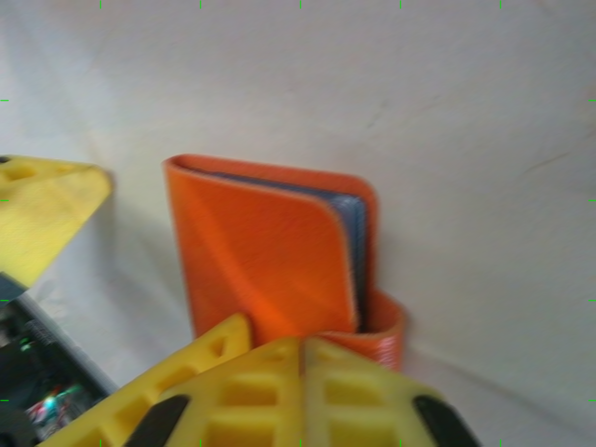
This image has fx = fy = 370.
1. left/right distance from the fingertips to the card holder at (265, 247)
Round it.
Around 1 cm to the left.
